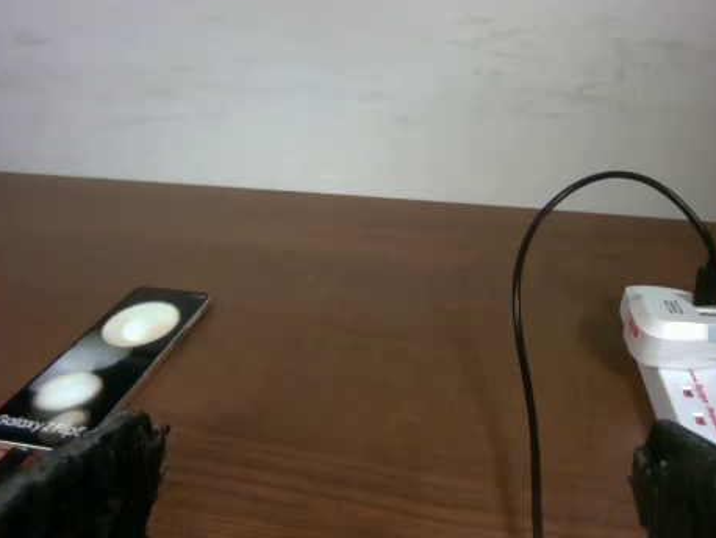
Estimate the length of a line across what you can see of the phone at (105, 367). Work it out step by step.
Physical span: about 16.3 cm
Endpoints: (16, 447), (190, 292)
Apparent span = sqrt((190 - 16)^2 + (447 - 292)^2) = 233 px
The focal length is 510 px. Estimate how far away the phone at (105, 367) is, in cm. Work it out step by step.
Distance from the camera = focal length * physical span / apparent span = 510 * 16.3 / 233 = 35.7 cm
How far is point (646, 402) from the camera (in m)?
0.338
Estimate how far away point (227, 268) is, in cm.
48.1
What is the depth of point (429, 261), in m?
0.499
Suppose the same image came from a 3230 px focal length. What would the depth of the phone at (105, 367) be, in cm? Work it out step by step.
Distance from the camera = focal length * physical span / apparent span = 3230 * 16.3 / 233 = 226.0 cm
